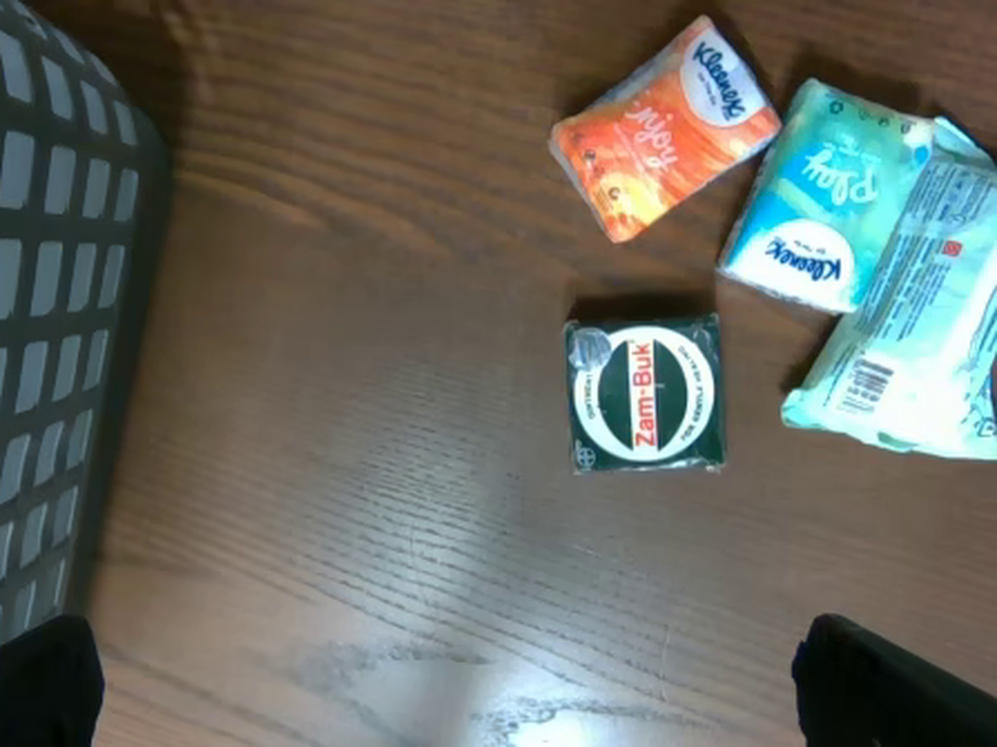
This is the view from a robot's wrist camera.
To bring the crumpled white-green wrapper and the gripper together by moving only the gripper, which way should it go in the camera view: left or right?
right
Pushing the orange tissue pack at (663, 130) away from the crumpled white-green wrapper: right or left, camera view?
left
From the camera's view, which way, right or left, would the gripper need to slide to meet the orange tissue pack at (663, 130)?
right
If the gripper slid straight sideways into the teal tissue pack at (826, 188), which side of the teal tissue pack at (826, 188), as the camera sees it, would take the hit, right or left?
left
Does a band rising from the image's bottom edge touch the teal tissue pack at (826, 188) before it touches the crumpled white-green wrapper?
no
